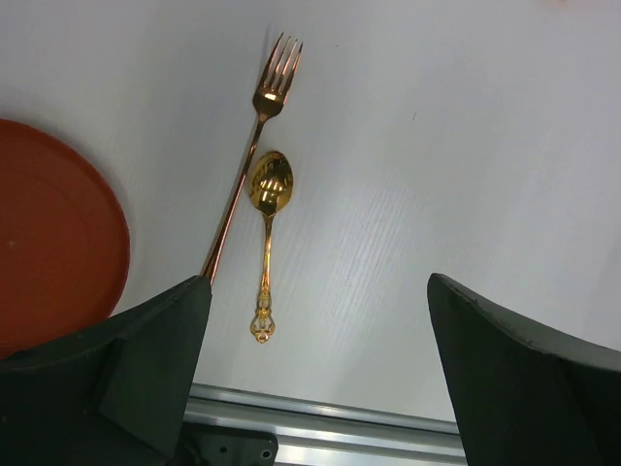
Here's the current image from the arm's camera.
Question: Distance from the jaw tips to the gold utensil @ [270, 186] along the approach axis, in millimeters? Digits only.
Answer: 128

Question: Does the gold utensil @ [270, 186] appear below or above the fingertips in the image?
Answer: above

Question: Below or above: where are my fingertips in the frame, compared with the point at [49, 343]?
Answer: above

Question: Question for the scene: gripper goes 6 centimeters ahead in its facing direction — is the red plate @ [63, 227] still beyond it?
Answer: yep

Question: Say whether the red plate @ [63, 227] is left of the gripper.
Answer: yep

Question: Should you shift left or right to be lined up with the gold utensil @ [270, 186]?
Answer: left

